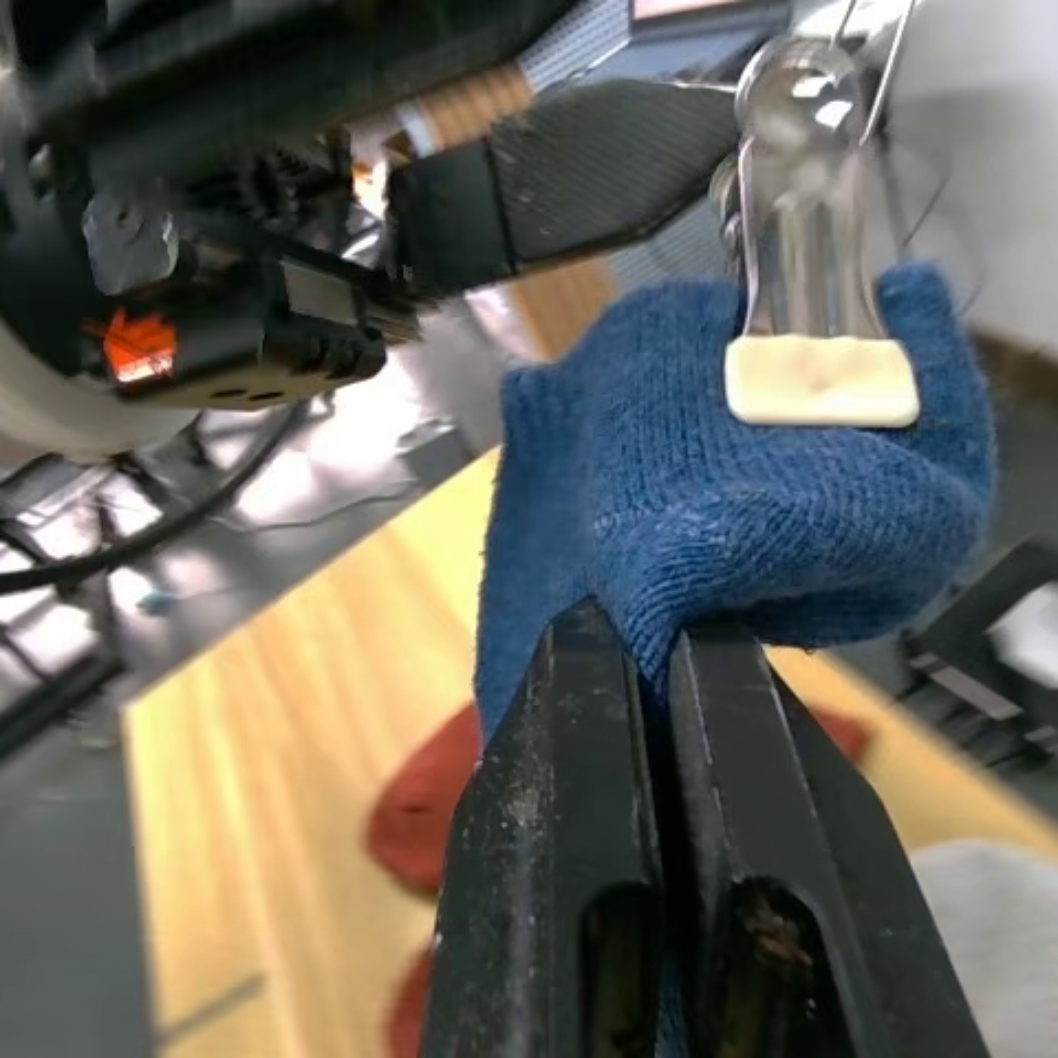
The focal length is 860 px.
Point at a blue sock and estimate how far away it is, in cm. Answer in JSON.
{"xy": [668, 508], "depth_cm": 9.0}
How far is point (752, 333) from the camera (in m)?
0.104
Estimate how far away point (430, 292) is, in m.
0.149
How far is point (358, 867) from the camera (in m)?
0.367
